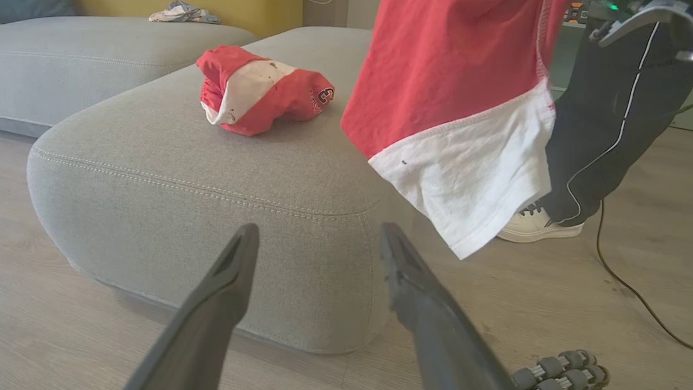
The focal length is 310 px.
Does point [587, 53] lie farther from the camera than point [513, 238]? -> no
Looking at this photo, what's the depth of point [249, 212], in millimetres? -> 333 millimeters
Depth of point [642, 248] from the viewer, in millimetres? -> 837 millimeters
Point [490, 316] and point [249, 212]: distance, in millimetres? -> 551 millimeters
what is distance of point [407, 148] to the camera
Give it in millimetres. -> 250 millimeters
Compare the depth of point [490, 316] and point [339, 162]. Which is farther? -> point [490, 316]
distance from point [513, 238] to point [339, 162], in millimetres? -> 634 millimeters
